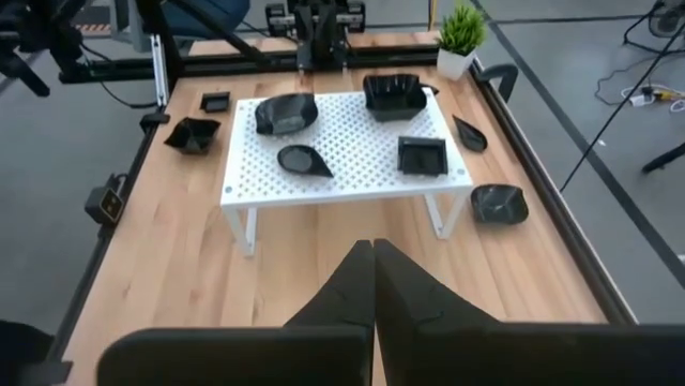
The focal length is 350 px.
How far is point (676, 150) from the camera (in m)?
1.674
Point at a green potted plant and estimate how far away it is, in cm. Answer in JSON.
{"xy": [462, 32], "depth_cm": 73.5}
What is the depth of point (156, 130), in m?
0.717
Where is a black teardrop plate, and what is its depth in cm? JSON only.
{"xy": [301, 160], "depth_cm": 44.7}
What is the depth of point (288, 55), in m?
0.864
